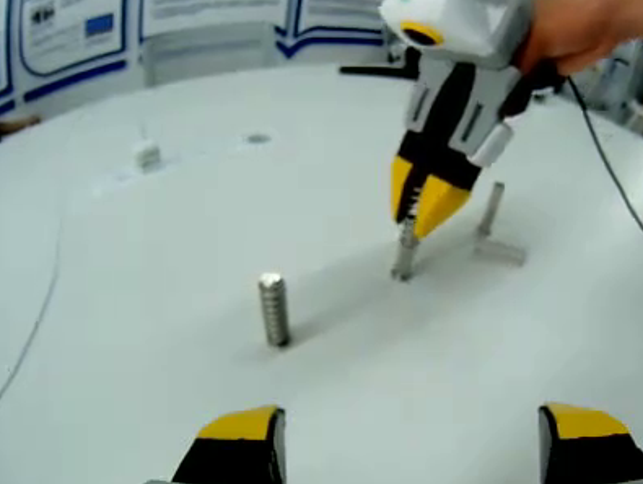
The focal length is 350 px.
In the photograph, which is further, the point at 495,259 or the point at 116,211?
the point at 116,211

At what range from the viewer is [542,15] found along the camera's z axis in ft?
0.492

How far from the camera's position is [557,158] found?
21.59 inches

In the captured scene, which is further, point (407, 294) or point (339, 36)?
point (339, 36)

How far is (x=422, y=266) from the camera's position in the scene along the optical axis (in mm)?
289

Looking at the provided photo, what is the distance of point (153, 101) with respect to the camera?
0.701 meters

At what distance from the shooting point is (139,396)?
18.7 cm

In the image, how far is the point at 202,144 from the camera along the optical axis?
0.489 metres

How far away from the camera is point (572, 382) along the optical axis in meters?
0.187

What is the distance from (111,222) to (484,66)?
37.6 centimetres

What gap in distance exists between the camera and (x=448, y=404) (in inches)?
7.33

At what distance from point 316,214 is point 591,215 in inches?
15.05

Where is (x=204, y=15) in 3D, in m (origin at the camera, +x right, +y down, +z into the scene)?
(-0.780, -1.301, 1.647)

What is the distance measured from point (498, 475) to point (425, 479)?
0.044m

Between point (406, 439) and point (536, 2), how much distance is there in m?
0.291

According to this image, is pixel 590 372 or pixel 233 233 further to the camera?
pixel 233 233

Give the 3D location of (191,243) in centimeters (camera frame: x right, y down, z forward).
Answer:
(-12.3, 0.1, 30.7)
